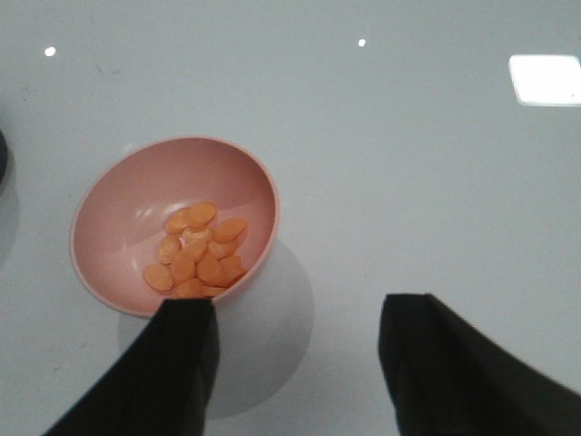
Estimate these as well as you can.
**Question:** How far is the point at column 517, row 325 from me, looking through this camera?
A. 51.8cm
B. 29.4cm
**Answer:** B

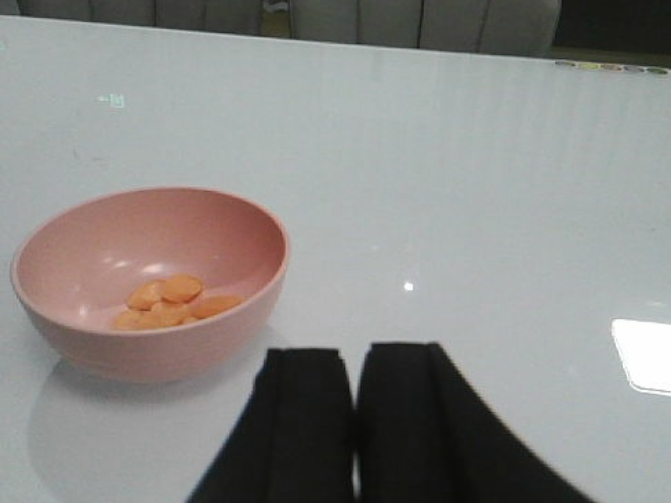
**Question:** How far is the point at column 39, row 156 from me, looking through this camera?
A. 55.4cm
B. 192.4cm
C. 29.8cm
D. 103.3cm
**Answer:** A

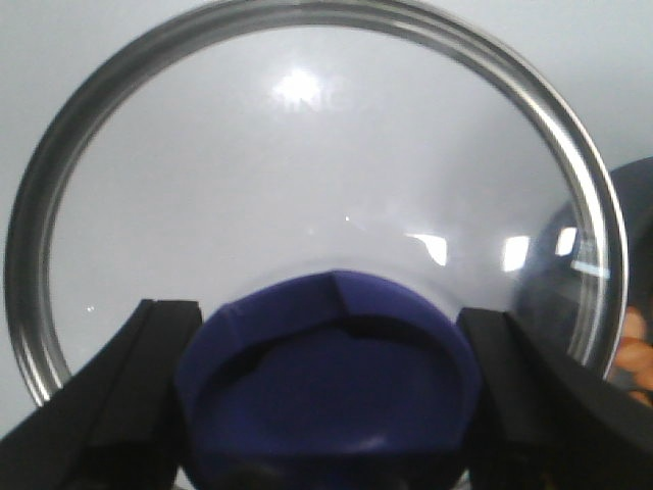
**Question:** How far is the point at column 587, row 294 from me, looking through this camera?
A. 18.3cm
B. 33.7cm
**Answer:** A

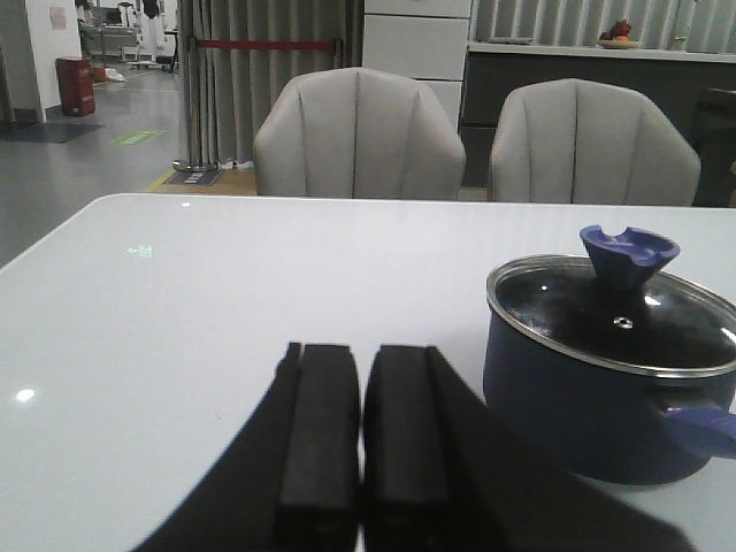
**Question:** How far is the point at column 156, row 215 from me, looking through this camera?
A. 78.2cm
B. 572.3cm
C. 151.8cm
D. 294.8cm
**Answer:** A

